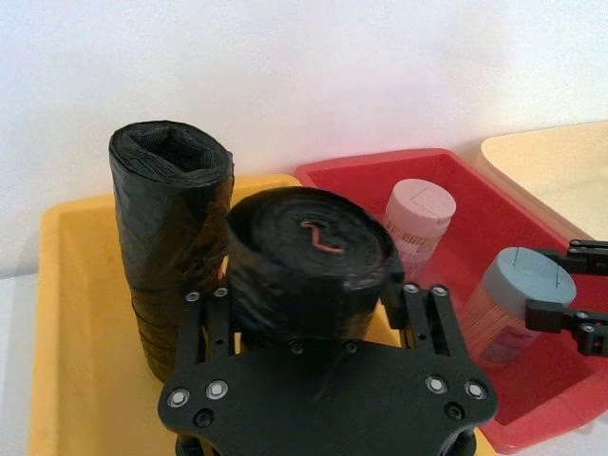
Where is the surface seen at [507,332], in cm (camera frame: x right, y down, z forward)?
(14.3, 7.2, 25.9)

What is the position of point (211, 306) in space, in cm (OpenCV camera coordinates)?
(-3.6, 3.0, 14.7)

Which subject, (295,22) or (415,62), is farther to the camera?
(415,62)

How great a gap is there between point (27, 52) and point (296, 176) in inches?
7.89

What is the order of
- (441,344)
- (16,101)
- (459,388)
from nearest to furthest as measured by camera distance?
(459,388)
(441,344)
(16,101)

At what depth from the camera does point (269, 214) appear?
5.58 inches

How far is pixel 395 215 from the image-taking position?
12.20 inches

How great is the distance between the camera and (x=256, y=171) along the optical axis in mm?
311

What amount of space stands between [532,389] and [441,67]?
28.2 centimetres

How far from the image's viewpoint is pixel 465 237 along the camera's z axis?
1.294ft

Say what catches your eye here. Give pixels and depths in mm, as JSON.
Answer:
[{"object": "garbage bag", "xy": [306, 271], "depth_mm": 121}]

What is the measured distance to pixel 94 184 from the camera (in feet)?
0.829

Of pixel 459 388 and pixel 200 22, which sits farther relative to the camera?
pixel 200 22

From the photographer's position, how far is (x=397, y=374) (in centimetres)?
11.6

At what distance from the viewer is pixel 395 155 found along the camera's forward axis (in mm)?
377

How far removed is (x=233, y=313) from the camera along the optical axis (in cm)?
14.7

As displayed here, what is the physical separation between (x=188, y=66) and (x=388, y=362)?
0.212m

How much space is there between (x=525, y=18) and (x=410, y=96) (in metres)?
0.136
